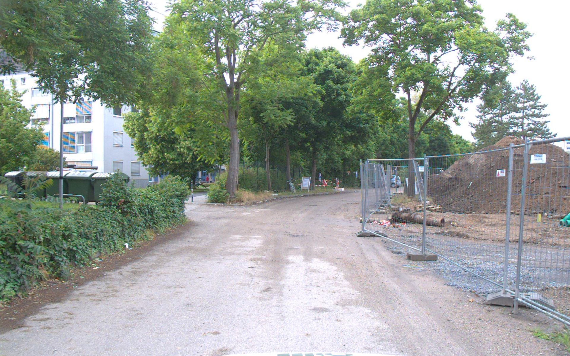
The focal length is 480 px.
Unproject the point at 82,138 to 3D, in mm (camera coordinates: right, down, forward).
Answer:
(-22993, -3897, 53168)

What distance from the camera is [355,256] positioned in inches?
373

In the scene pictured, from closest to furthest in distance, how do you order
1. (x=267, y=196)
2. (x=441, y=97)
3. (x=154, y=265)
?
(x=154, y=265), (x=441, y=97), (x=267, y=196)

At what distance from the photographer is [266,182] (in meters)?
31.8

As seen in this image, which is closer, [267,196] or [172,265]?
[172,265]

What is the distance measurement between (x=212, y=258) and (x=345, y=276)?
8.53 ft

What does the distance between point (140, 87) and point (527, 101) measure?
79978 mm

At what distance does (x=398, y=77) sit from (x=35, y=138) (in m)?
32.0

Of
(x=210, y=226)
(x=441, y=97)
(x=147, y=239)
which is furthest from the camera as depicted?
(x=441, y=97)

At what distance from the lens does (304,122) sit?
33.6 meters

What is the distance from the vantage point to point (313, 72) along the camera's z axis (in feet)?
116

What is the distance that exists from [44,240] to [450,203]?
19313 mm

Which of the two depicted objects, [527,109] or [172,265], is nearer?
[172,265]

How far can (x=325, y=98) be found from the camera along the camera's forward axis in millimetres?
33752

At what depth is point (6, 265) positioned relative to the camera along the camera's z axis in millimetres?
5836

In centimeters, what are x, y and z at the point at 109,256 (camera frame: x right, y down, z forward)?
(-322, 138, 855)

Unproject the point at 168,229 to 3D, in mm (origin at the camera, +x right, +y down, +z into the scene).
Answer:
(-3266, 1386, 12882)

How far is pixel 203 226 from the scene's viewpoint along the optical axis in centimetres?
1414

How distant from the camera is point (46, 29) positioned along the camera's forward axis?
6280 mm

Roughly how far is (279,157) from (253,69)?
23.8m

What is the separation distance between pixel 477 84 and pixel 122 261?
64.0 feet

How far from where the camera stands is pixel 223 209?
808 inches

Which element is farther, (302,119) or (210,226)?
(302,119)
